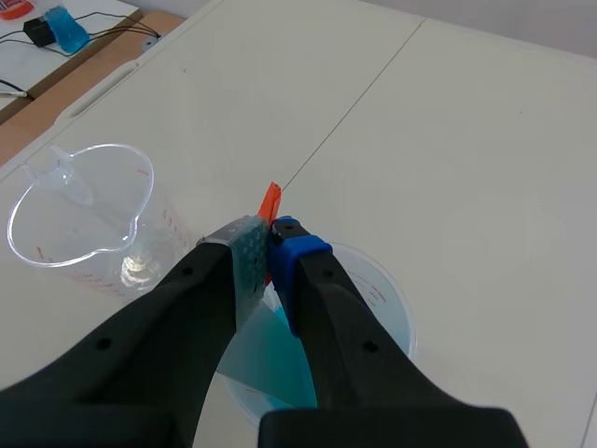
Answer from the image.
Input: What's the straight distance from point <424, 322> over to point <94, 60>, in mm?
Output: approximately 924 millimeters
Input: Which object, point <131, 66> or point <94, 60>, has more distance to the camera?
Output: point <94, 60>
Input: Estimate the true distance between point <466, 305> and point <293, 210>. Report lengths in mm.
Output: approximately 148 millimeters
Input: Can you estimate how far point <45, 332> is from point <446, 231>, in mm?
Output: approximately 316 millimeters
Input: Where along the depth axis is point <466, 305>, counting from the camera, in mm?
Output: approximately 249 millimeters
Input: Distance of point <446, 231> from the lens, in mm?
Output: approximately 278 millimeters
